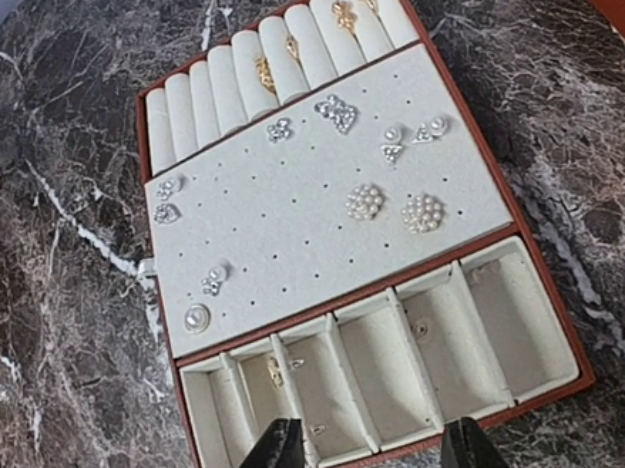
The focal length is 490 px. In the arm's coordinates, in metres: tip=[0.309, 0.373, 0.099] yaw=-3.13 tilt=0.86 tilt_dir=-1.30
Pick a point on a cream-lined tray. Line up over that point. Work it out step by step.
Cream-lined tray: pixel (541, 270)
Spot straight below the gripper: (429, 416)
Offset right in the image ≈ 0.041 m
Offset up in the image ≈ 0.048 m
Image right, in the arm's axes = (cos(yaw), sin(yaw)) = (cos(-3.13), sin(-3.13)) = (-1.000, -0.012)
Image up, in the arm's axes = (-sin(yaw), cos(yaw)) = (0.012, -1.000)
Move = offset right * image right + offset up * image up = 0.041 * (-1.000, -0.012) + 0.048 * (0.012, -1.000) = (-0.040, -0.048) m
Goal = tip + move = (0.309, 0.373) + (-0.040, -0.048) = (0.269, 0.325) m
Distance to move = sqrt((-0.040)^2 + (-0.048)^2) = 0.062 m
Lined up to begin with (within 0.02 m)? 0.062 >= 0.02, so no
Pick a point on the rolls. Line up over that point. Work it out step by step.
Rolls: pixel (266, 71)
Spot straight below the gripper: (429, 416)
Offset right in the image ≈ -0.070 m
Offset up in the image ≈ 0.150 m
Image right, in the arm's axes = (cos(yaw), sin(yaw)) = (cos(-3.13), sin(-3.13)) = (-1.000, -0.012)
Image up, in the arm's axes = (-sin(yaw), cos(yaw)) = (0.012, -1.000)
Move = offset right * image right + offset up * image up = -0.070 * (-1.000, -0.012) + 0.150 * (0.012, -1.000) = (0.072, -0.149) m
Goal = tip + move = (0.309, 0.373) + (0.072, -0.149) = (0.381, 0.224) m
Distance to move = sqrt(0.072^2 + (-0.149)^2) = 0.165 m
Lined up to begin with (within 0.02 m)? 0.165 >= 0.02, so no
